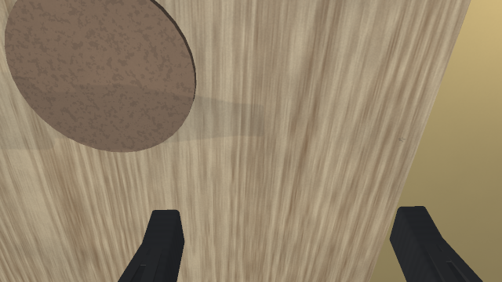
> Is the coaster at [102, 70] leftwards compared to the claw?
yes
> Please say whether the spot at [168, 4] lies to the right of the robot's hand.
no
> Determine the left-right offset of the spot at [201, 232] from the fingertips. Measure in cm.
That's 4.3 cm left.
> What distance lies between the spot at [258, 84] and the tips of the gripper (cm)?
It measures 7.2 cm.
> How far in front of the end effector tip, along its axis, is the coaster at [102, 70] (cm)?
It's 6.7 cm.
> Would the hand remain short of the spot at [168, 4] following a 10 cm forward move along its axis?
no
